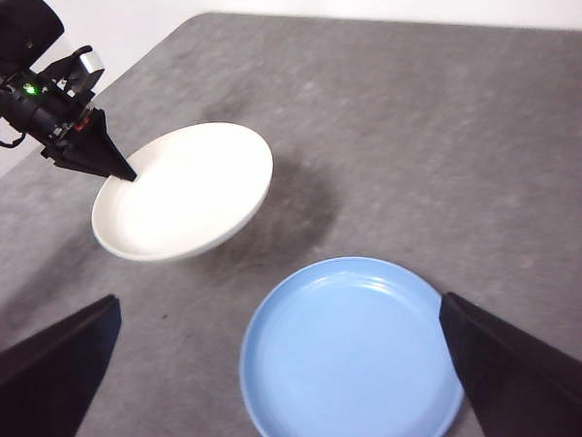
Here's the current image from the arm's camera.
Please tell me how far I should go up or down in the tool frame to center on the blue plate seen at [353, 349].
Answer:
down: 205 millimetres
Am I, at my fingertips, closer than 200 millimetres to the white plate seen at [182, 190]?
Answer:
no
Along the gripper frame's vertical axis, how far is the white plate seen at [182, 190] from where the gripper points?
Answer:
down: 86 millimetres
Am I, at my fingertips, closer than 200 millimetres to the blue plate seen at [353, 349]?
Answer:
no
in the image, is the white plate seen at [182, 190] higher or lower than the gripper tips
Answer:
higher
